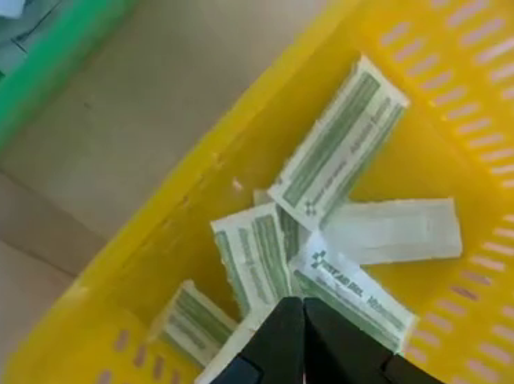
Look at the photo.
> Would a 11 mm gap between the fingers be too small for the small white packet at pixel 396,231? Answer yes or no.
Yes
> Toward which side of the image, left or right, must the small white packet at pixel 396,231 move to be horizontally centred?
Left
